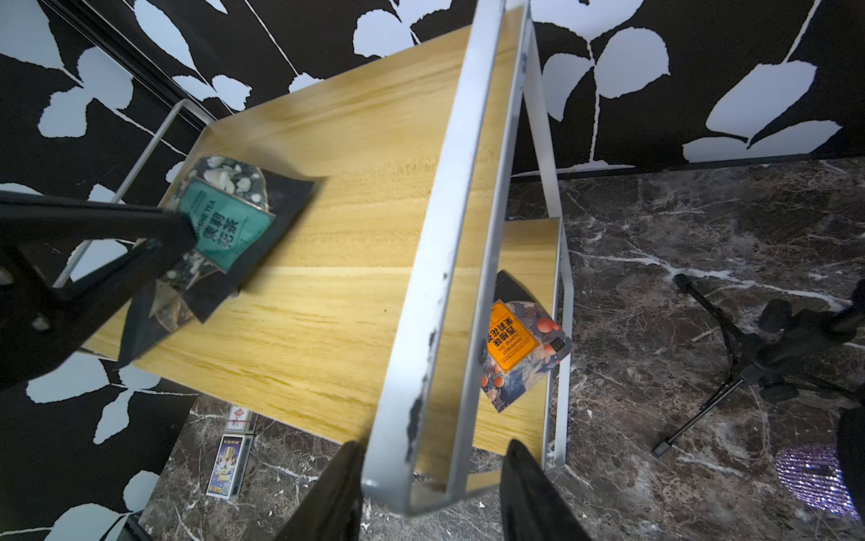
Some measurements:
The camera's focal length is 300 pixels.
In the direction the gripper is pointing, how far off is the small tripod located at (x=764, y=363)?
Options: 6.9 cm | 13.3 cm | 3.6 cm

13.3 cm

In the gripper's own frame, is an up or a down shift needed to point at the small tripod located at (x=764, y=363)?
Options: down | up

down

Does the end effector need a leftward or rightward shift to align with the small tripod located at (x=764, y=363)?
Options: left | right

right

